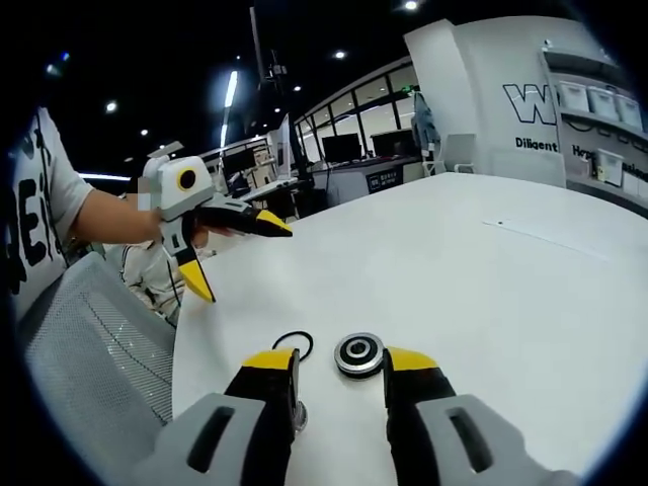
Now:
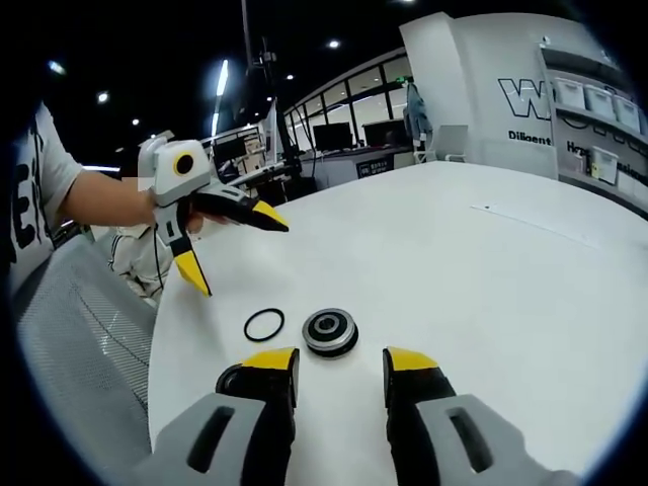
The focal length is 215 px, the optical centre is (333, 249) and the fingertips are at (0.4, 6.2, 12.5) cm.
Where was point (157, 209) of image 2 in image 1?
[163, 223]
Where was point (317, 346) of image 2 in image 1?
[346, 369]
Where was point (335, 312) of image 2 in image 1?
[363, 337]
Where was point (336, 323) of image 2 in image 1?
[367, 348]
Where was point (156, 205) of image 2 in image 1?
[162, 219]
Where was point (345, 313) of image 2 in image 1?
[373, 337]
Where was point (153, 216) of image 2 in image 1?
[159, 230]
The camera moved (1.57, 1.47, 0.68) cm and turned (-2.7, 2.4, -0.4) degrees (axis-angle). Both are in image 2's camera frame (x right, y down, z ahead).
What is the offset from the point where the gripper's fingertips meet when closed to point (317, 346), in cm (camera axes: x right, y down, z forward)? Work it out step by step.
In image 1: (346, 369)
Lens distortion: too large to triangulate
Depth by eye ≈ 14.7 cm
Right of the camera ≈ -1.2 cm
Down from the camera ≈ 7.1 cm
Offset = (right, down, depth) - fingertips = (-1.2, 7.1, 14.7) - (0.4, 6.2, 12.5) = (-1.6, 0.9, 2.2) cm
Between the fingers? no
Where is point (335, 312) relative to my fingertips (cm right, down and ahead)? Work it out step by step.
In image 1: (363, 337)
Lens distortion: too large to triangulate
Depth by eye ≈ 17.2 cm
Right of the camera = (x - centre x) × depth / focal length = (335 - 333) × 17.2 / 215 = 0.2 cm
Down from the camera = (y - centre y) × depth / focal length = (312 - 249) × 17.2 / 215 = 5.0 cm
Offset = (right, down, depth) - fingertips = (0.2, 5.0, 17.2) - (0.4, 6.2, 12.5) = (-0.2, -1.2, 4.7) cm
Between the fingers? no
